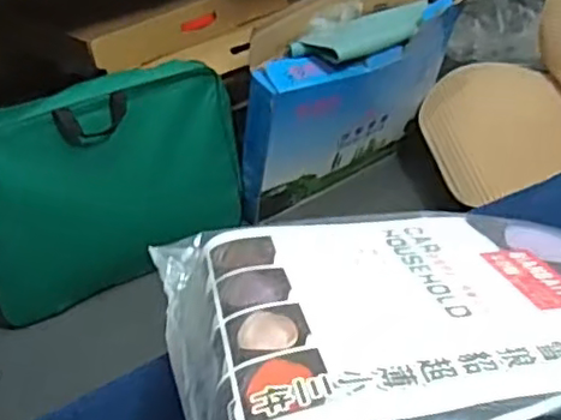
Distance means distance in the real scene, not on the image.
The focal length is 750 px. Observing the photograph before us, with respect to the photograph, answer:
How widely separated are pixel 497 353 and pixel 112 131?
1307 millimetres

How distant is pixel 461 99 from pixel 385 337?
5.626 ft

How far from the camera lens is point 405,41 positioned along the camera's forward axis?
5.798 feet

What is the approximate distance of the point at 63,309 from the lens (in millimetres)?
1651

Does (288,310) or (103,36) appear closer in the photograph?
(288,310)

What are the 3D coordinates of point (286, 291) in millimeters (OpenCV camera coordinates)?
(4, 50, 467)

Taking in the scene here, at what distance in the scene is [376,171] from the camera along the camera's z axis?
2130mm

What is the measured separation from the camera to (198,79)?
1.677 m

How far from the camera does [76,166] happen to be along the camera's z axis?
61.40 inches

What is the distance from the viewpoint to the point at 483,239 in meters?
0.535

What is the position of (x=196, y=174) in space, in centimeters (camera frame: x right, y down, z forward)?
(-19.5, -8.2, 173.2)

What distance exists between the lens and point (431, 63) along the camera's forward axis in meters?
1.951

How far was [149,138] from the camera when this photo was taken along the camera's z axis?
1639 millimetres

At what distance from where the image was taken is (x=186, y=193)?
172.4 cm

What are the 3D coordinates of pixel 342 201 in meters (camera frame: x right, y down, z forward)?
(0.168, -0.024, 2.026)

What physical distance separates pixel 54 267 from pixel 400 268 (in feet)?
4.090

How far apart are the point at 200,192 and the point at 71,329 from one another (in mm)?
421

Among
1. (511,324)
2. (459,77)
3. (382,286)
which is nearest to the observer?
(511,324)

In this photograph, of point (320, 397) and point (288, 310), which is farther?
point (288, 310)

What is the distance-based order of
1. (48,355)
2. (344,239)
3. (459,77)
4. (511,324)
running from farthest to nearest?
(459,77)
(48,355)
(344,239)
(511,324)

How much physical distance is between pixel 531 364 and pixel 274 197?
4.976 ft

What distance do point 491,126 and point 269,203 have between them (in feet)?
2.100

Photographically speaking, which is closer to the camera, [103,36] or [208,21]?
[103,36]
